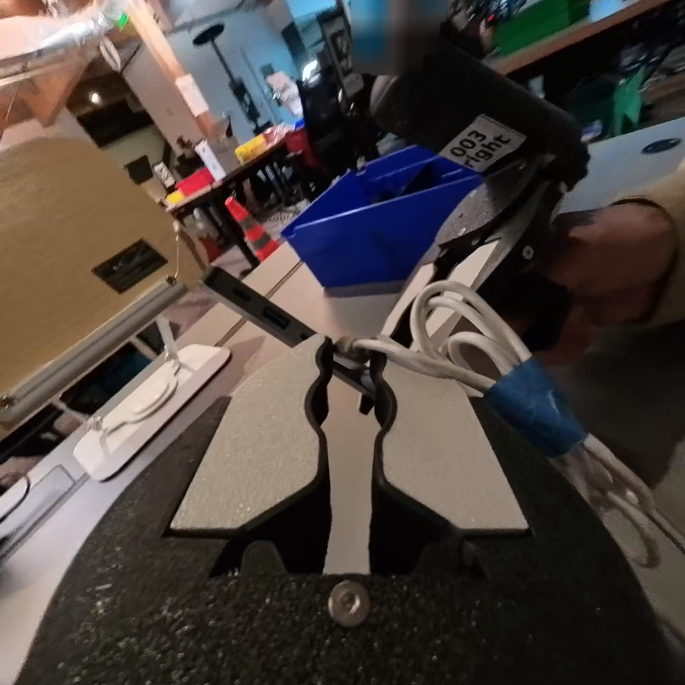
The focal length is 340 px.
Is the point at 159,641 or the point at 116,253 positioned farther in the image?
the point at 116,253

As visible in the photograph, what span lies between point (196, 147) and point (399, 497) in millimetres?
3027

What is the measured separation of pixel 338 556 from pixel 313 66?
4.548m

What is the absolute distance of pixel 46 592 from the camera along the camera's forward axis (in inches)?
11.83

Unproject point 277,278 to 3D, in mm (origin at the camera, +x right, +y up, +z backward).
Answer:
(-122, 118, -675)

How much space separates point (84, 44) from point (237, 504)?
7.321 meters

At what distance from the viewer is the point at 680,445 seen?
16.9 centimetres

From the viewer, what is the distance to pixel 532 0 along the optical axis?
1.839m

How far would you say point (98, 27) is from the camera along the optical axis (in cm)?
471.1

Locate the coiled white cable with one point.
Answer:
(455, 333)

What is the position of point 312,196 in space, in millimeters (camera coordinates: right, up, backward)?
(-294, 1451, -3607)

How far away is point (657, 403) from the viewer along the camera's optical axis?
0.621 ft

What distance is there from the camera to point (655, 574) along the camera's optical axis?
13.6 cm

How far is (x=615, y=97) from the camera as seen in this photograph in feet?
5.835

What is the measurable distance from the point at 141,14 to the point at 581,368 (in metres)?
6.660

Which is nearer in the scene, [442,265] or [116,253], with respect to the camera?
[442,265]

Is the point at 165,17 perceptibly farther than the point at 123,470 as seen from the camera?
Yes

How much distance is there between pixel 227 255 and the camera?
14.276 ft
